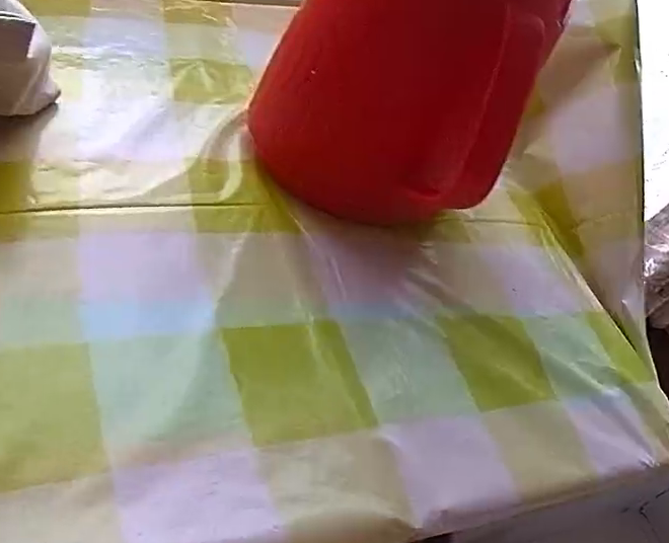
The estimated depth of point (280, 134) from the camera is 32.7cm.
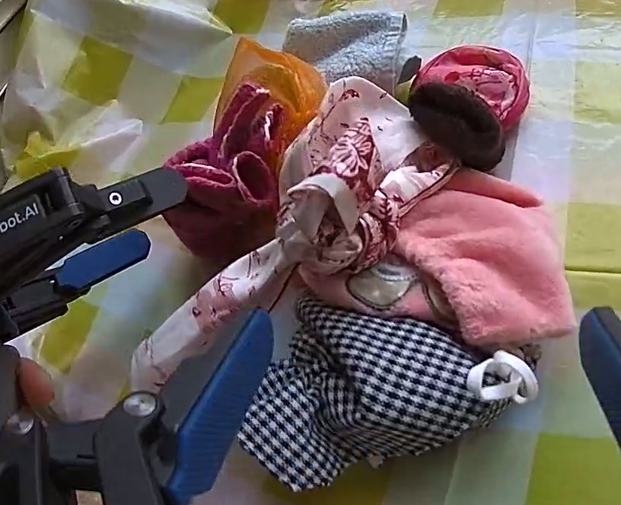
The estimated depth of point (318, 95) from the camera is 23.0cm.
